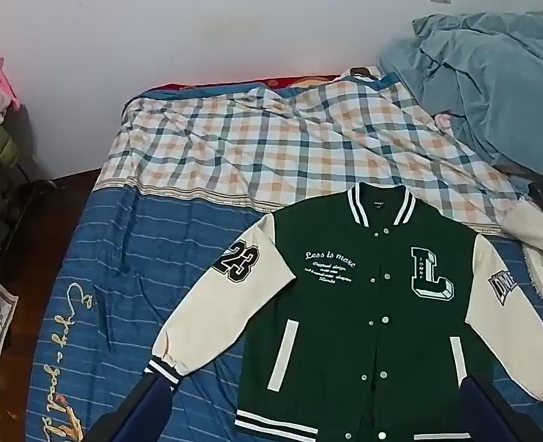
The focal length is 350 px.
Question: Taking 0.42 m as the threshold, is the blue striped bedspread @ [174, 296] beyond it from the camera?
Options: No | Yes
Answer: Yes

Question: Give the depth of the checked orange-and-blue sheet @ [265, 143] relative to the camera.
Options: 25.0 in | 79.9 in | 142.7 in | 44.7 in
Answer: 44.7 in

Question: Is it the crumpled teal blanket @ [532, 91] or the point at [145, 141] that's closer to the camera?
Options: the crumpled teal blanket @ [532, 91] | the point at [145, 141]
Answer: the crumpled teal blanket @ [532, 91]

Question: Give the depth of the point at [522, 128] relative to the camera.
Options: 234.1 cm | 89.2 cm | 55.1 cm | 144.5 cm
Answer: 89.2 cm

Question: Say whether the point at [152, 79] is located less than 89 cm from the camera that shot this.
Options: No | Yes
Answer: No

